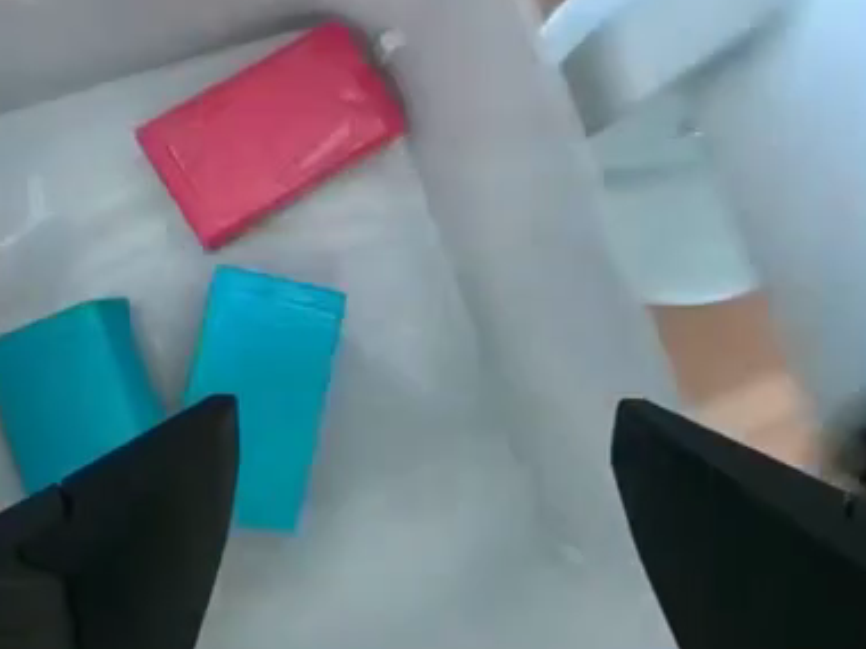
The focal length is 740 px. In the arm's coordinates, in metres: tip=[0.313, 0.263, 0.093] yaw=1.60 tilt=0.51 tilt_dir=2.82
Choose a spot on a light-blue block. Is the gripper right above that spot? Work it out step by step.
Light-blue block: pixel (270, 322)
Spot straight below the gripper: (329, 410)
Error right in the image ≈ -0.017 m
Error up in the image ≈ 0.023 m
Image right, in the arm's axes = (cos(yaw), sin(yaw)) = (cos(1.60), sin(1.60)) = (-0.029, 1.000)
Image up, in the arm's axes = (-sin(yaw), cos(yaw)) = (-1.000, -0.029)
Move = error right · image right + error up · image up = -0.017 · (-0.029, 1.000) + 0.023 · (-1.000, -0.029) = (-0.023, -0.018) m
Goal = tip + move = (0.313, 0.263) + (-0.023, -0.018) = (0.290, 0.245) m
Length of the move = √((-0.023)² + (-0.018)²) = 0.029 m
Lined up (within 0.02 m)? 0.029 ≥ 0.02, so no
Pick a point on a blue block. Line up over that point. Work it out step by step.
Blue block: pixel (78, 404)
Spot straight below the gripper: (329, 410)
Error right in the image ≈ -0.062 m
Error up in the image ≈ 0.003 m
Image right, in the arm's axes = (cos(yaw), sin(yaw)) = (cos(1.60), sin(1.60)) = (-0.029, 1.000)
Image up, in the arm's axes = (-sin(yaw), cos(yaw)) = (-1.000, -0.029)
Move = error right · image right + error up · image up = -0.062 · (-0.029, 1.000) + 0.003 · (-1.000, -0.029) = (-0.001, -0.062) m
Goal = tip + move = (0.313, 0.263) + (-0.001, -0.062) = (0.312, 0.201) m
Length of the move = √((-0.001)² + (-0.062)²) = 0.062 m
Lined up to begin with (within 0.02 m)? 0.062 ≥ 0.02, so no
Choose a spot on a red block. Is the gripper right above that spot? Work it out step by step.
Red block: pixel (281, 124)
Spot straight below the gripper: (329, 410)
Error right in the image ≈ -0.016 m
Error up in the image ≈ 0.073 m
Image right, in the arm's axes = (cos(yaw), sin(yaw)) = (cos(1.60), sin(1.60)) = (-0.029, 1.000)
Image up, in the arm's axes = (-sin(yaw), cos(yaw)) = (-1.000, -0.029)
Move = error right · image right + error up · image up = -0.016 · (-0.029, 1.000) + 0.073 · (-1.000, -0.029) = (-0.073, -0.018) m
Goal = tip + move = (0.313, 0.263) + (-0.073, -0.018) = (0.240, 0.245) m
Length of the move = √((-0.073)² + (-0.018)²) = 0.075 m
Lined up (within 0.02 m)? 0.075 ≥ 0.02, so no
